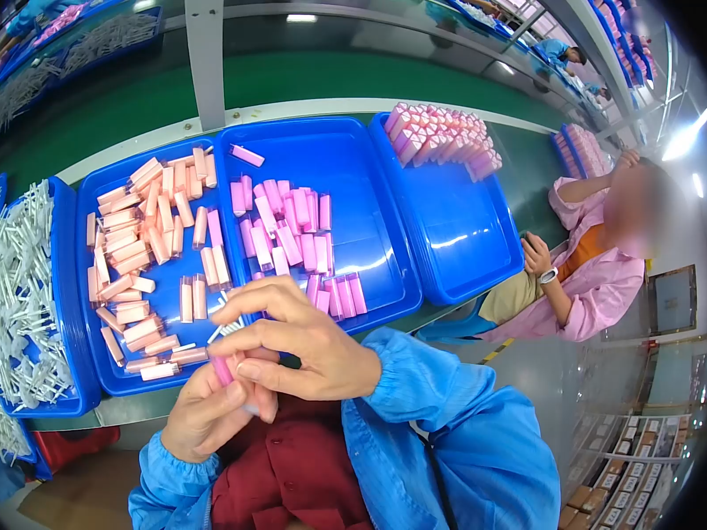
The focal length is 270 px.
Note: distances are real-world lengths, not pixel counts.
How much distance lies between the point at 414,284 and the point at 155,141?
1.530 ft

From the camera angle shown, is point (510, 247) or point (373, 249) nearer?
point (373, 249)

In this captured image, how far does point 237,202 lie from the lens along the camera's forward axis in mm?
325

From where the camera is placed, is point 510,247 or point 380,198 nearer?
point 380,198

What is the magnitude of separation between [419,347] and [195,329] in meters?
0.27

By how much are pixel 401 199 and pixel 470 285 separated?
18.1cm

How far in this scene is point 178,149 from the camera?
11.68 inches

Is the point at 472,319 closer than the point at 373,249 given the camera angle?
No

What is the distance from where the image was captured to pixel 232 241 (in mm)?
309

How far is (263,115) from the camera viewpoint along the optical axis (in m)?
0.39

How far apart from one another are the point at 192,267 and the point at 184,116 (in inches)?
8.96

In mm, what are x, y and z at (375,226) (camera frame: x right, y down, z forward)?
(35, -60, 417)

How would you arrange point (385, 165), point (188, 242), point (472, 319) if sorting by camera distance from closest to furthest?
1. point (188, 242)
2. point (385, 165)
3. point (472, 319)

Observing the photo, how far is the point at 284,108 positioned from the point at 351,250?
27.8cm

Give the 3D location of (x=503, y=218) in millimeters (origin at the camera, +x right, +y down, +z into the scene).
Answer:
(307, -94, 486)

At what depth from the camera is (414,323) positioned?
1.336 feet

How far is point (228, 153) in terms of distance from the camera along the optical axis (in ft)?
1.11

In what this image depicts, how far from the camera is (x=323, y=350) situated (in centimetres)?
19.1

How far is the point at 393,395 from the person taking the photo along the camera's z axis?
226mm

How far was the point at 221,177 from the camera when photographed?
0.32 metres

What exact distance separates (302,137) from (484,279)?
15.33 inches

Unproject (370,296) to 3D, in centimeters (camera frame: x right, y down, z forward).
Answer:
(2.4, 4.5, 39.0)

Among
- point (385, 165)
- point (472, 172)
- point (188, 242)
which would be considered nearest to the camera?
point (188, 242)
